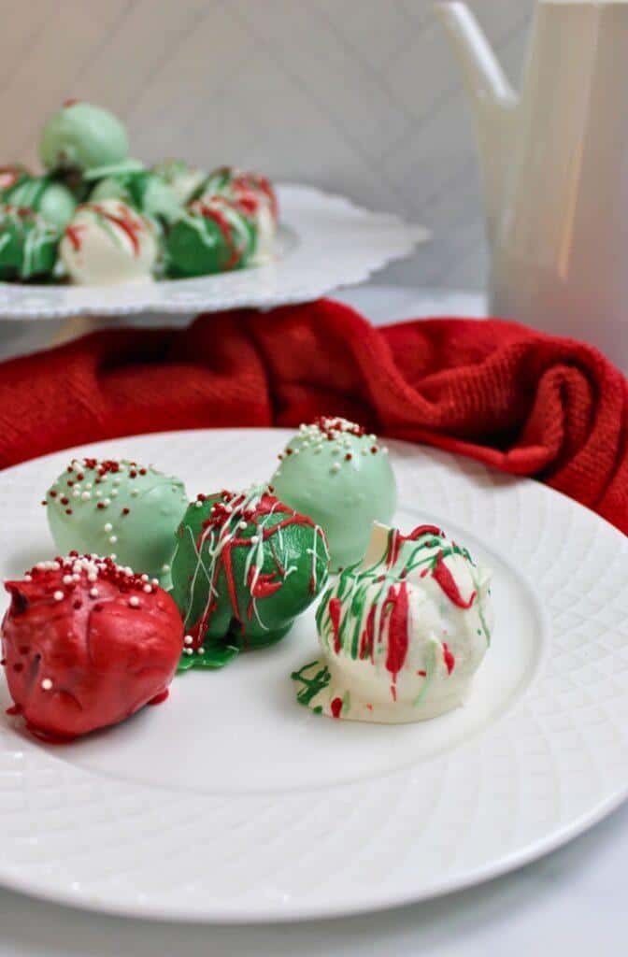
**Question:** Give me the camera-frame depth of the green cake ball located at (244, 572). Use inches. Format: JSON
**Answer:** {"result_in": 16.2}

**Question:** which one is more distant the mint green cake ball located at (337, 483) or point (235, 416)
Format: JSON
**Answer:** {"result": "point (235, 416)"}

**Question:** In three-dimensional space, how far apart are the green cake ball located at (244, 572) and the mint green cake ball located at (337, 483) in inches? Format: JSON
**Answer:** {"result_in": 2.0}

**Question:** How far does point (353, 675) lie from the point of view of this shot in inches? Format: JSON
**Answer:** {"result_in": 15.3}

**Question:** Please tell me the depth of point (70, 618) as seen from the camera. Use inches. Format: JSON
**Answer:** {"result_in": 14.7}

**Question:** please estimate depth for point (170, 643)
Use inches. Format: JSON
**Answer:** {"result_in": 15.0}

